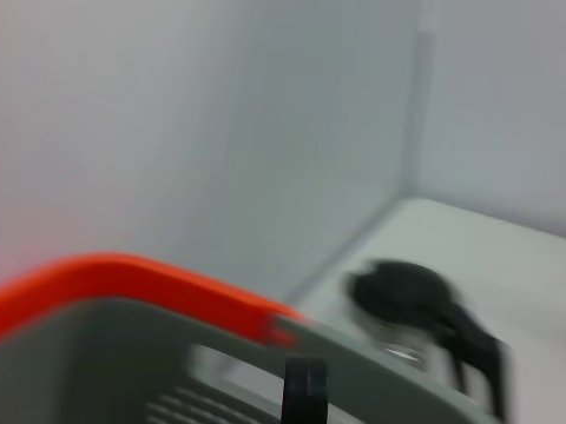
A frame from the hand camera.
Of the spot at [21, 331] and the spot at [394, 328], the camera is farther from the spot at [394, 328].
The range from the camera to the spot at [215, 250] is 0.537 m.
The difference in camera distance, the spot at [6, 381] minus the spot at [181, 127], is -0.098 m.
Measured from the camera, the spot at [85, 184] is 0.400 m away.
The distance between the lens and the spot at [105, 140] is 0.405 m.
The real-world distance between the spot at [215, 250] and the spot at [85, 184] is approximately 0.157 m.
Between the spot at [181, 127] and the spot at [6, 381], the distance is 0.186 m.
